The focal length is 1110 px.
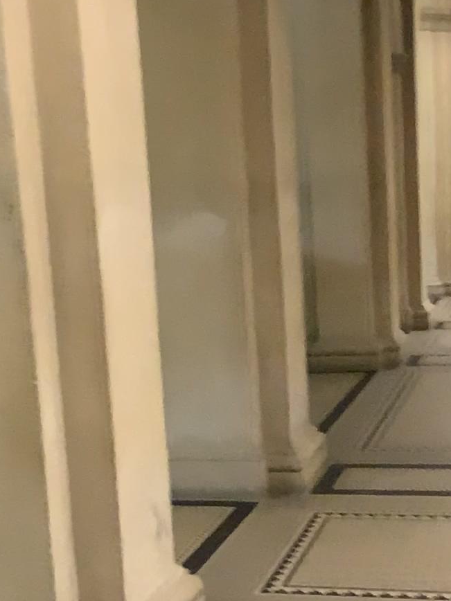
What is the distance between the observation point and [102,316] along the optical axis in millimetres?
3891

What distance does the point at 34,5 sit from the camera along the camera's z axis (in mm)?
3757

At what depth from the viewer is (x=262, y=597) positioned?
4.81 meters

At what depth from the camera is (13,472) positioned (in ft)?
12.6

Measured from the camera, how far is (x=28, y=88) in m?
3.74

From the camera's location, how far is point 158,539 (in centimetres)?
428

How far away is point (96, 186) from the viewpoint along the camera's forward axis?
384 cm
